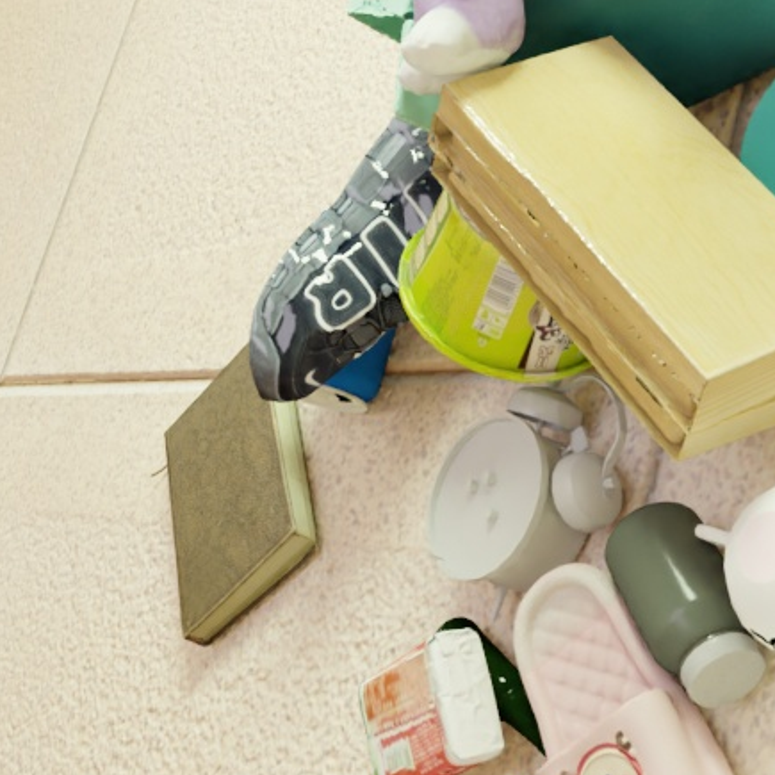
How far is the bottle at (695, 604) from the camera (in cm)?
88.3
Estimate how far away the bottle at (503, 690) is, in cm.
98.1
